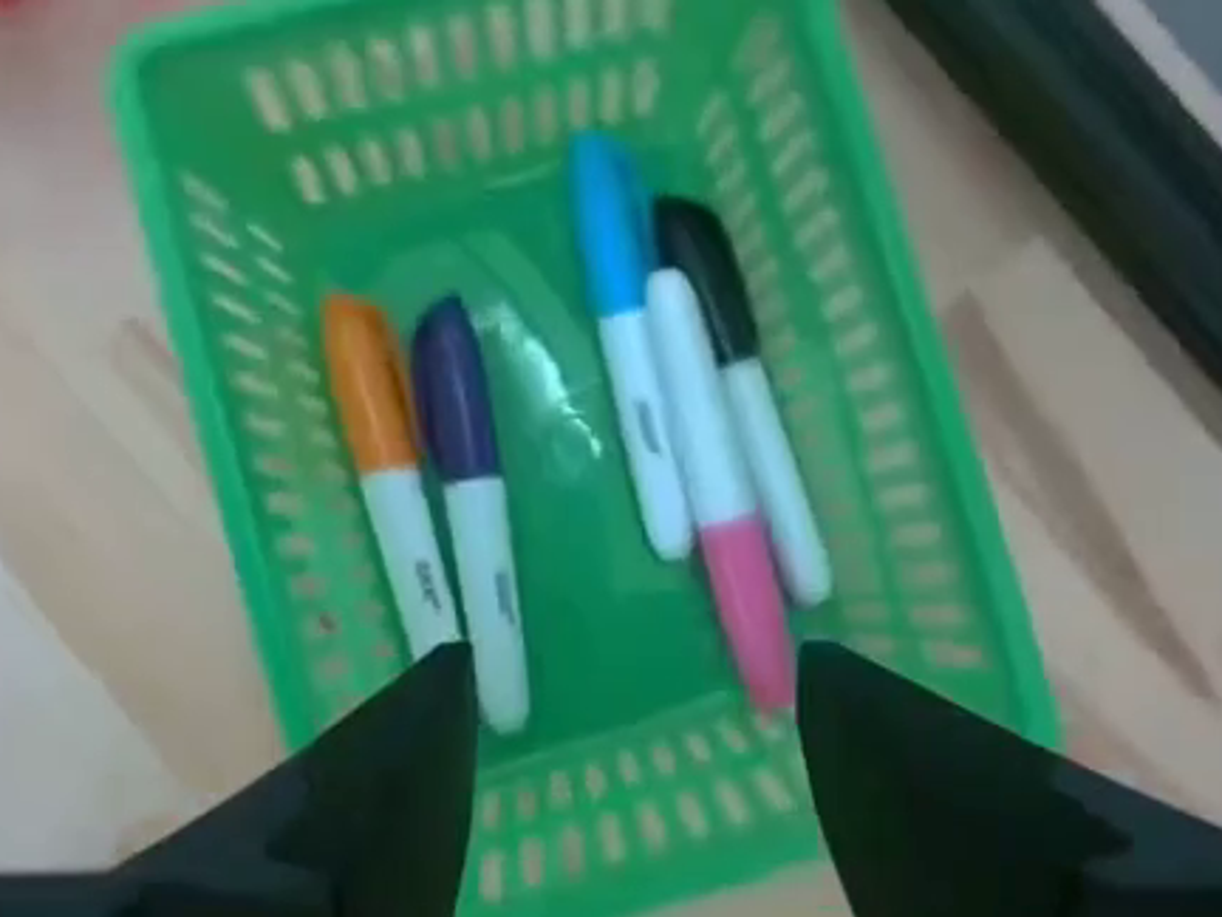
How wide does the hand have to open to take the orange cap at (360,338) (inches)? 0.6 in
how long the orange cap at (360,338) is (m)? 0.035 m
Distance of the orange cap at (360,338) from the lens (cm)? 18.4 cm
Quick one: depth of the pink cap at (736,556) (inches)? 7.1 in
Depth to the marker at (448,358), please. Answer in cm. 18.6 cm
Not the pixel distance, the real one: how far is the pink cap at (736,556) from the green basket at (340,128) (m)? 0.110 m
